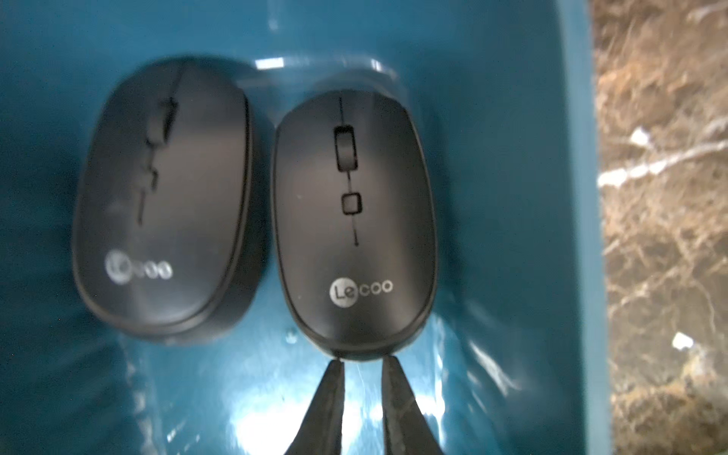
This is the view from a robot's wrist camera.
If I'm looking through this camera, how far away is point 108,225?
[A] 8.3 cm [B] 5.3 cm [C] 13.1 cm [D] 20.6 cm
A
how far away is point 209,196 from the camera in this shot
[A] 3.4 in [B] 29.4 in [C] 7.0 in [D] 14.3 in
A
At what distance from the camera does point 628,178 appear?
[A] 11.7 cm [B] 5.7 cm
A
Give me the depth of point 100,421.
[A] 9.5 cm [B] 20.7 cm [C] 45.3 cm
A
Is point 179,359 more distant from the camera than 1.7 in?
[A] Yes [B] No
A
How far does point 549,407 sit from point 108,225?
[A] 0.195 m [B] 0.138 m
B
